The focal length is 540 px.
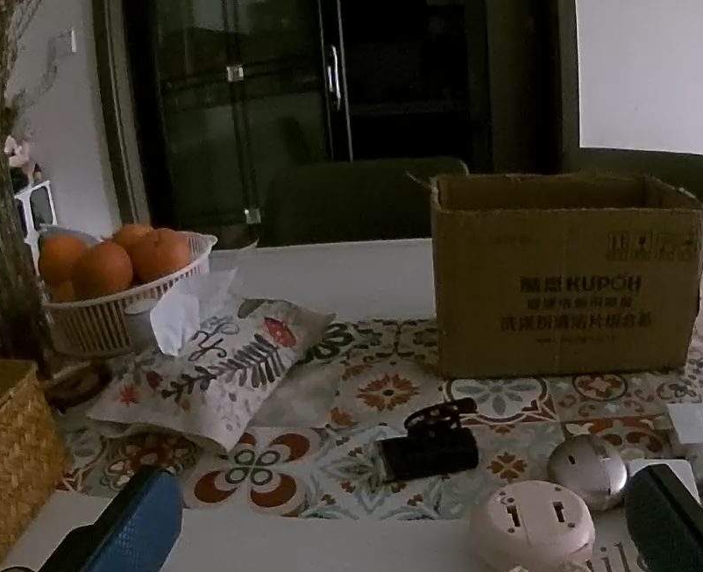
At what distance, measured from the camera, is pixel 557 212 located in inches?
15.08

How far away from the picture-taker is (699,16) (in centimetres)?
128.1

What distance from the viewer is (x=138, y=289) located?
0.553 m

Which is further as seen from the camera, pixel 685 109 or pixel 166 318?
pixel 685 109

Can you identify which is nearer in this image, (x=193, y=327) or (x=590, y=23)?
(x=193, y=327)

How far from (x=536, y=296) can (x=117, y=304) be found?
0.420 meters

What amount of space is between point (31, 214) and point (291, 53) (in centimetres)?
107.5

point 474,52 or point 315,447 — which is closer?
point 315,447

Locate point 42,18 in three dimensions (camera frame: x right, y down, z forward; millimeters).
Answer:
(-1158, -987, 1575)

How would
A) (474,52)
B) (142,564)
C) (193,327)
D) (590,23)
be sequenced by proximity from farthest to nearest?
(474,52), (590,23), (193,327), (142,564)

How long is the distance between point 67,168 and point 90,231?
255 millimetres

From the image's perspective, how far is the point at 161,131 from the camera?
70.98 inches

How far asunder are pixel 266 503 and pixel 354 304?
1.054ft

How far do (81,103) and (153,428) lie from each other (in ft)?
5.622

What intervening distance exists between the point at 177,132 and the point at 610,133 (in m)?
1.447

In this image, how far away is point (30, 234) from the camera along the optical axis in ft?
5.578

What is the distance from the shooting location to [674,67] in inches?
53.73

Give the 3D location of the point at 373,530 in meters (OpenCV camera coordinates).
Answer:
(0.012, 0.151, 0.311)

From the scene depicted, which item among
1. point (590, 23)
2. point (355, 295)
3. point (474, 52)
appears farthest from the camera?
point (474, 52)

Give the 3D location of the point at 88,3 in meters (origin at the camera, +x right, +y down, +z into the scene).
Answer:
(-0.942, -0.990, 1.545)

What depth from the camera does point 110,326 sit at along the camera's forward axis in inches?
21.54

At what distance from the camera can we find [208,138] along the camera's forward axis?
180.0 cm

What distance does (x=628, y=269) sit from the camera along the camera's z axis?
1.278 ft
